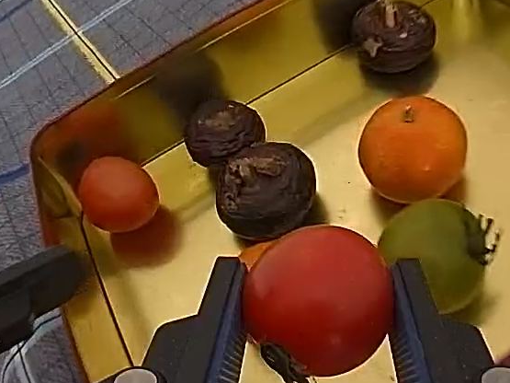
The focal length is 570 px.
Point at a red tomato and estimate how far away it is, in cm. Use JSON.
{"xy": [317, 299], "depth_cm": 10.2}
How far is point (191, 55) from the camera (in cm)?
23.9
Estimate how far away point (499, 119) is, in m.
0.23
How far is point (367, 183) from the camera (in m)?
0.23
